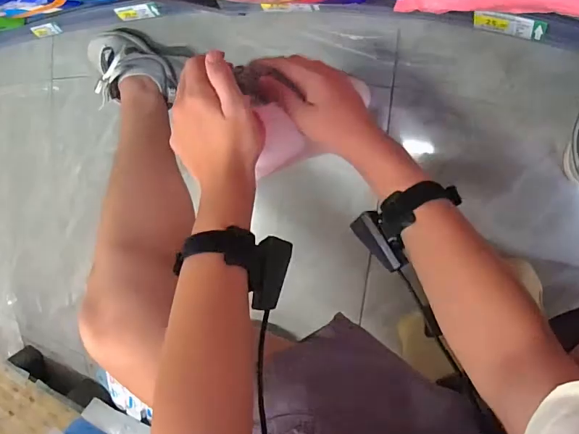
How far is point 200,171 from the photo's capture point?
413mm

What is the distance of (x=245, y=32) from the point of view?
2.365ft

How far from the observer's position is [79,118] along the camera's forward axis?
897mm

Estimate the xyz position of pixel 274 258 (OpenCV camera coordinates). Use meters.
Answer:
(-0.014, 0.039, 0.419)

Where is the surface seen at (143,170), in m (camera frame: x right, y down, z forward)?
(-0.196, -0.066, 0.579)

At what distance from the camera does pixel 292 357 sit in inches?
18.48

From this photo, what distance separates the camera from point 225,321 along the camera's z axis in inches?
13.13

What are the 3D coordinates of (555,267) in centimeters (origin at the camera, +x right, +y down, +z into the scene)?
(40.6, 6.7, 59.3)

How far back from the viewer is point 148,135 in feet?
2.027

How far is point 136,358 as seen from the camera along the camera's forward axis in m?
0.416

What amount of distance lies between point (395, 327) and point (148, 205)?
0.468 metres

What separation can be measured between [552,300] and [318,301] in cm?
40.5

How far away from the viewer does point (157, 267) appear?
46.6 cm

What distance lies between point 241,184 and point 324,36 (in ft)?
1.260

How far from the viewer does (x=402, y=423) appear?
40.8 cm
